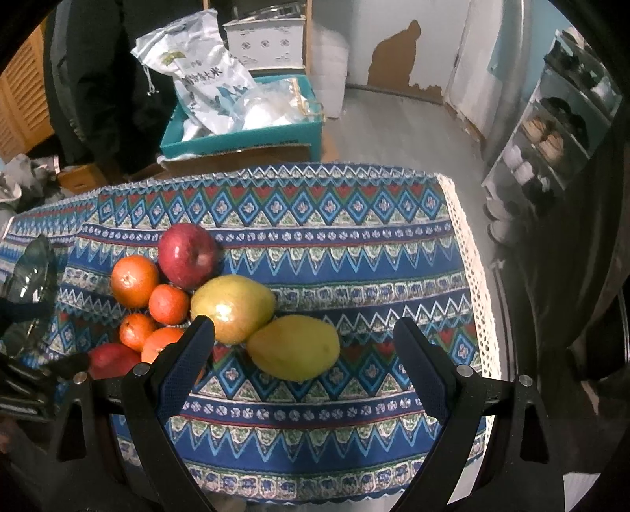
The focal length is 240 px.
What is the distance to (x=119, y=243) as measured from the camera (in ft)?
0.925

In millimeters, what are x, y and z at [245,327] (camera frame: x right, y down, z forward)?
(-52, 64, 202)

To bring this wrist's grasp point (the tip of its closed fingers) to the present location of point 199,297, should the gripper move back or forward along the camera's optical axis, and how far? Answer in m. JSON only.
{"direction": "forward", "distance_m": 0.075}

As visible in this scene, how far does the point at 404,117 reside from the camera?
1126 mm

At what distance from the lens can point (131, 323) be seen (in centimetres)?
20.1

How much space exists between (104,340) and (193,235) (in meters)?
0.192

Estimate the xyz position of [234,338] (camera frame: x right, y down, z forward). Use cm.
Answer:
(-6.2, 7.4, 20.1)

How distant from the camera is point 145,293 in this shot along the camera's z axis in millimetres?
224

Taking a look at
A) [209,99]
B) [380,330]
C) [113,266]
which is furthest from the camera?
[209,99]

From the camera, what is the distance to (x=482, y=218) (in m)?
0.799

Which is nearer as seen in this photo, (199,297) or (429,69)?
(199,297)

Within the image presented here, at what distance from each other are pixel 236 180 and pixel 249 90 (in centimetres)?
26.7

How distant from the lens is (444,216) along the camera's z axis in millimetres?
291

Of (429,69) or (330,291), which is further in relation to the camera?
(429,69)

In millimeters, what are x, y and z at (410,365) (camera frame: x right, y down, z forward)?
(46, 48, 90)

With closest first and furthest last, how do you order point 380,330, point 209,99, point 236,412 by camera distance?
1. point 236,412
2. point 380,330
3. point 209,99

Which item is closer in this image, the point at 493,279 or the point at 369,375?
the point at 369,375

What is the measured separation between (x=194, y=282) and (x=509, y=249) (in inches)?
41.03

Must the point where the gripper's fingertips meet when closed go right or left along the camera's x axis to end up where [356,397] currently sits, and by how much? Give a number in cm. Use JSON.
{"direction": "right", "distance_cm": 5.1}

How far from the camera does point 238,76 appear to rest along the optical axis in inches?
18.80

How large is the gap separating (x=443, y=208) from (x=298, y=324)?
0.825 feet

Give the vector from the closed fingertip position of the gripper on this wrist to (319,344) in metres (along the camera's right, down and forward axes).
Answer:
(0.011, 0.037, 0.062)

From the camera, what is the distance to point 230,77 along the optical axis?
1.537 feet

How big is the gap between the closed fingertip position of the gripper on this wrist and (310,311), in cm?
13.2

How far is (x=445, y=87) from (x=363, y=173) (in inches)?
63.26

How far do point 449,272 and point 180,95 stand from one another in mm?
609

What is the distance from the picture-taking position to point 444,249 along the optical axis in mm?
270
